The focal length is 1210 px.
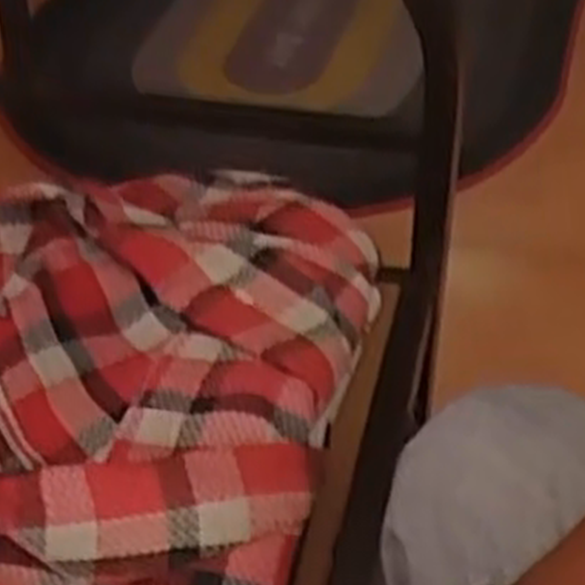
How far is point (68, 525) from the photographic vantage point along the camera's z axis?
0.503 m

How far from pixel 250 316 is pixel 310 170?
16.5 centimetres

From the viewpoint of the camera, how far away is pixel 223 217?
0.688m

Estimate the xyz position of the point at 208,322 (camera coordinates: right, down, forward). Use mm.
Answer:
(-42, 15, 603)

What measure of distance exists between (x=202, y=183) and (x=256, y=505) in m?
0.262

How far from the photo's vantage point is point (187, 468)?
51.2 centimetres

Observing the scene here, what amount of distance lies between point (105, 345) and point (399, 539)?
0.174 m

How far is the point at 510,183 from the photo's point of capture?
1.578 meters

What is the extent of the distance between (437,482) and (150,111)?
315 mm

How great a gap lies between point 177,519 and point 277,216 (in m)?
0.225

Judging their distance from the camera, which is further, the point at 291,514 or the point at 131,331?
the point at 131,331

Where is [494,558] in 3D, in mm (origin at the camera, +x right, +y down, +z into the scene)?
(87, 114, 516)

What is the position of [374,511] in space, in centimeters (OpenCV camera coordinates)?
(4.9, 13.0, 71.1)

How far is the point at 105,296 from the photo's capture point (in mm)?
622

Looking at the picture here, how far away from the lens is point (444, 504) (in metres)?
0.535

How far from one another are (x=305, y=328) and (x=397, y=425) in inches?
5.68

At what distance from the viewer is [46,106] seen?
2.476 feet

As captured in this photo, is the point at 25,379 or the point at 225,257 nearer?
the point at 25,379

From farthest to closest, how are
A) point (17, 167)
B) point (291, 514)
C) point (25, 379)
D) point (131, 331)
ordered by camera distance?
point (17, 167)
point (131, 331)
point (25, 379)
point (291, 514)

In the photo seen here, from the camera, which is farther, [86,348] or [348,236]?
[348,236]

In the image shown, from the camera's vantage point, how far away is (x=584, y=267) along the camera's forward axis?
145.1 cm

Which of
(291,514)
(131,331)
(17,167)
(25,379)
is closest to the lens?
(291,514)

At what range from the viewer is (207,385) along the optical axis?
0.560 m
